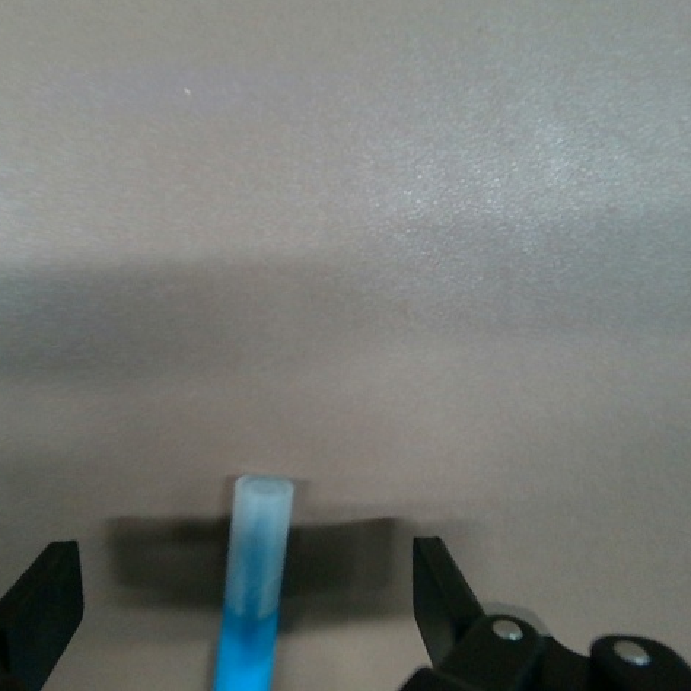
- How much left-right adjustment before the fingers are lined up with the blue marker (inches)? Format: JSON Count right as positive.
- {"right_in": 0.1}
